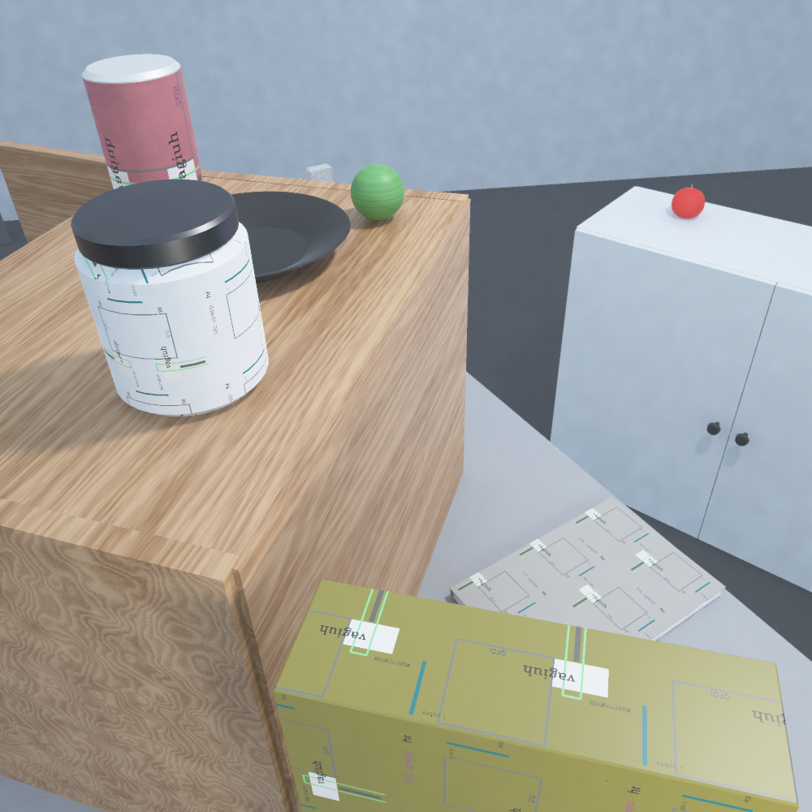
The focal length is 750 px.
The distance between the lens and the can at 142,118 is 57.2 cm.
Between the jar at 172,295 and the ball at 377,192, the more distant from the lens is the ball.
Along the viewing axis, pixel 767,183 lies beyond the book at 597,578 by 285.6 cm.
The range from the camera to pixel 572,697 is 28.0 cm.
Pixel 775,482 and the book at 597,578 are 108.7 cm apart.
